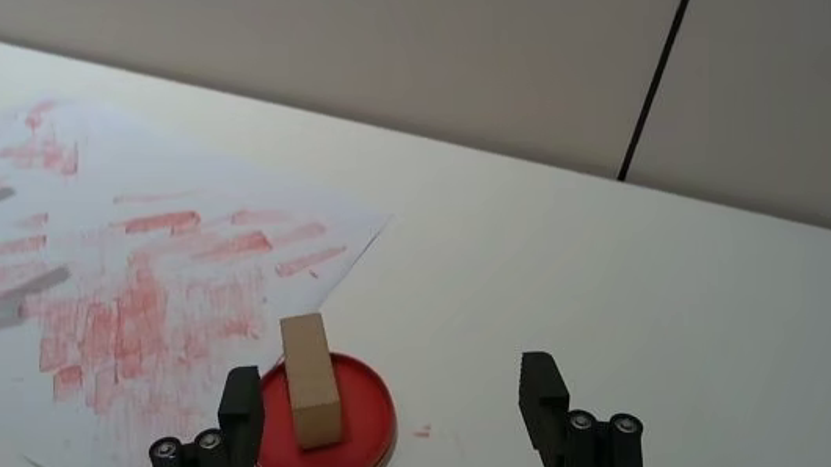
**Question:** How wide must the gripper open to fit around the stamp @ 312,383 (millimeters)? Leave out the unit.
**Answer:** 18

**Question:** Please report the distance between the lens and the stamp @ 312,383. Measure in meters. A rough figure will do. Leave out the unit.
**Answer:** 0.24

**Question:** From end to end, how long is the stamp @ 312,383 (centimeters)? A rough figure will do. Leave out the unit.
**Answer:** 5

